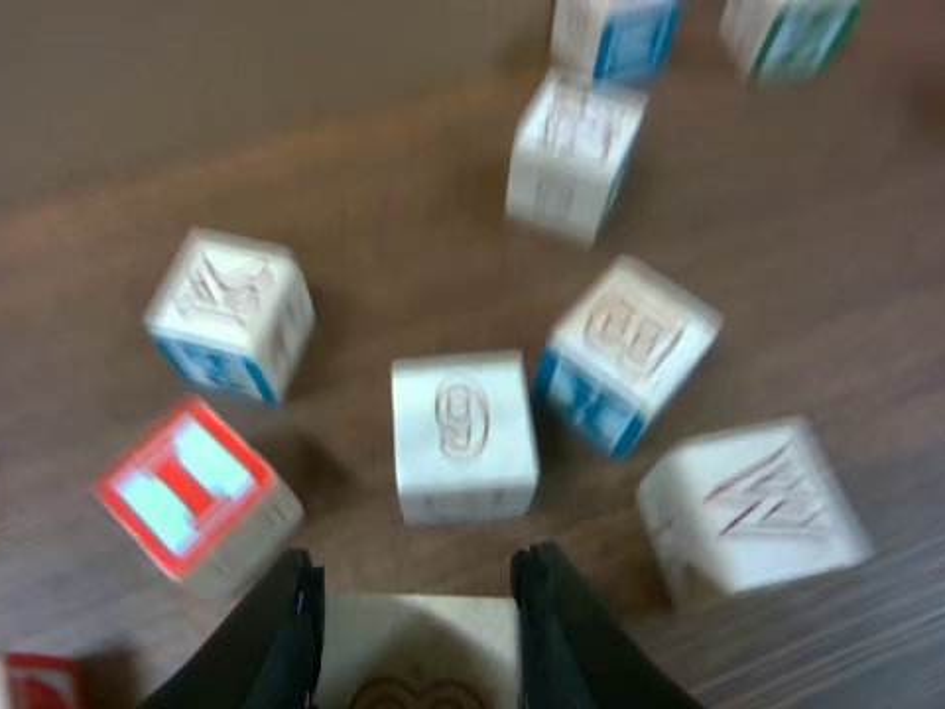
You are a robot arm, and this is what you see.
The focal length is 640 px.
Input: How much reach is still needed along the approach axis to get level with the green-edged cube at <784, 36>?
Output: roughly 17.7 centimetres
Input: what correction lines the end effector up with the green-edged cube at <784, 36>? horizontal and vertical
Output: 12.7 centimetres to the right; 7.5 centimetres up
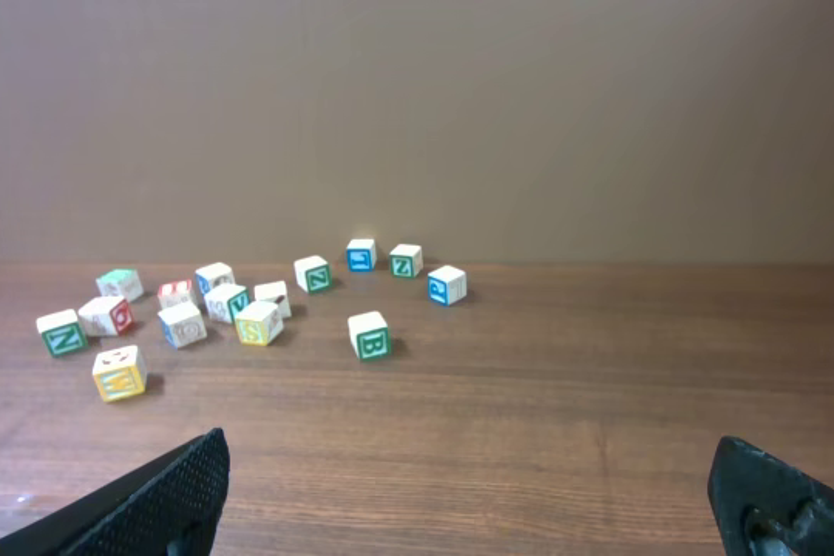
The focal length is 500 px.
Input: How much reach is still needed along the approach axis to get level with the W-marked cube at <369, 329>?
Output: roughly 30.9 centimetres
